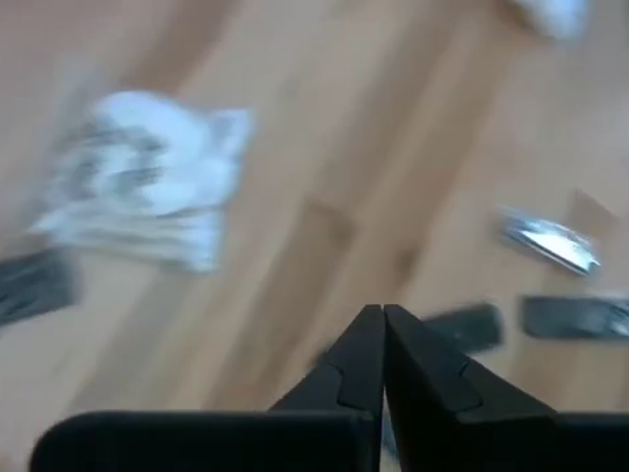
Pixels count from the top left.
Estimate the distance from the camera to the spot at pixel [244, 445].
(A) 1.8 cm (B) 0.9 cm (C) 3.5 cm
C
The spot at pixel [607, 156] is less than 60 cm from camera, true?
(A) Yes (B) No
A
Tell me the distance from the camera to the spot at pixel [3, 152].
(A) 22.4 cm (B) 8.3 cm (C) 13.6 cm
A
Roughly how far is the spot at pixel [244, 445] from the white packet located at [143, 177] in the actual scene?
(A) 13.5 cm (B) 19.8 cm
B
